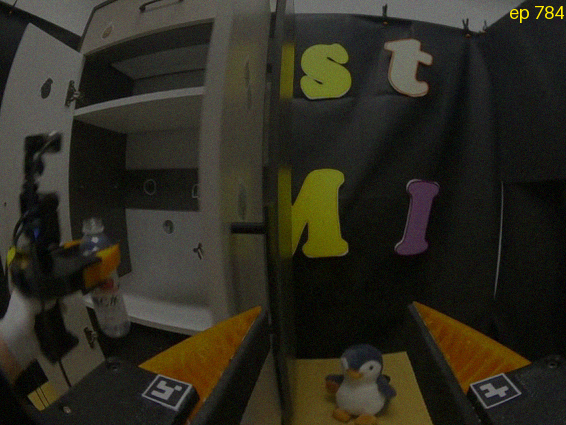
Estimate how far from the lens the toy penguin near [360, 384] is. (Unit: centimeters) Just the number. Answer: 53.7
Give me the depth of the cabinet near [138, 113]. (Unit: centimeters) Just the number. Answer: 56.0
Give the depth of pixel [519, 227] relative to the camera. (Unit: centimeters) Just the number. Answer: 90.5
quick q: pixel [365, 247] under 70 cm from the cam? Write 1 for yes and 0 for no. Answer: 0
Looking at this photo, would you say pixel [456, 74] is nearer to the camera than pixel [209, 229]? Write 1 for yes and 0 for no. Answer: 0
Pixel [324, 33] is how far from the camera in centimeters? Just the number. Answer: 100.5
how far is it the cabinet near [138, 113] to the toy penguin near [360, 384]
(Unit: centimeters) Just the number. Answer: 80.9
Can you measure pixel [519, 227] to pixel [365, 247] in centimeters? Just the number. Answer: 63.2
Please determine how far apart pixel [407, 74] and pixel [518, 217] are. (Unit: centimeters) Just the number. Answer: 78.0
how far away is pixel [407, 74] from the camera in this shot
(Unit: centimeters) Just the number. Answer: 100.0
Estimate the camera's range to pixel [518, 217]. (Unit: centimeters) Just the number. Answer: 90.9
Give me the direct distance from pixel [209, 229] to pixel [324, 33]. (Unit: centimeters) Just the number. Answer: 115.3
